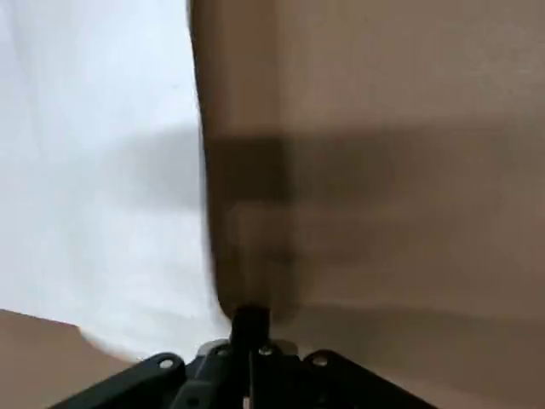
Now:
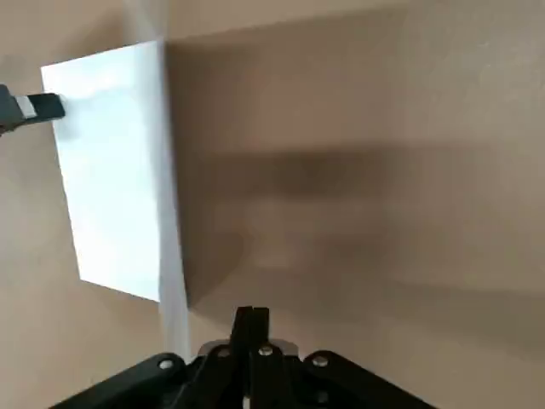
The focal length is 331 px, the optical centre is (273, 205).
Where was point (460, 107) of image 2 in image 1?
[361, 57]
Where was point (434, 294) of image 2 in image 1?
[349, 302]
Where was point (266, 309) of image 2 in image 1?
on the gripper
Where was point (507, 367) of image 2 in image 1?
[437, 389]
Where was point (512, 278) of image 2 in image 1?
[437, 279]
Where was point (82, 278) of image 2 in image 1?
out of view
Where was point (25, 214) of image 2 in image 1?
out of view
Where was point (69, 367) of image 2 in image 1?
out of view
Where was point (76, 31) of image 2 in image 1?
out of view
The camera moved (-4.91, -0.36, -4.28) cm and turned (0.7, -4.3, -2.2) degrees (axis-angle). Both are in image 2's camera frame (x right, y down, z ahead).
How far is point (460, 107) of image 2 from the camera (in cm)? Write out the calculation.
In image 1: (361, 57)
Lens distortion: small
With the camera's turn undone = (361, 57) rotated by (-0.7, 4.3, 2.2) degrees = (393, 62)
Shift in x = 393 - 460 = -67 px
Pixels from centre = 393 - 273 = 120 px
Depth = (focal length × move right - pixels from centre × move ahead) / shift = (331 × (-4.91) - 120 × (-4.28)) / (-67) = (-1625.21 - (-513.6)) / (-67) = -1111.61 / (-67) = 16.6 cm
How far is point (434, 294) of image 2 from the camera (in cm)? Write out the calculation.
In image 1: (349, 302)
Lens distortion: small
With the camera's turn undone = (349, 302) rotated by (-0.7, 4.3, 2.2) degrees = (372, 312)
Shift in x = 372 - 434 = -62 px
Pixels from centre = 372 - 273 = 99 px
Depth = (focal length × move right - pixels from centre × move ahead) / shift = (331 × (-4.91) - 99 × (-4.28)) / (-62) = (-1625.21 - (-423.72)) / (-62) = -1201.49 / (-62) = 19.4 cm
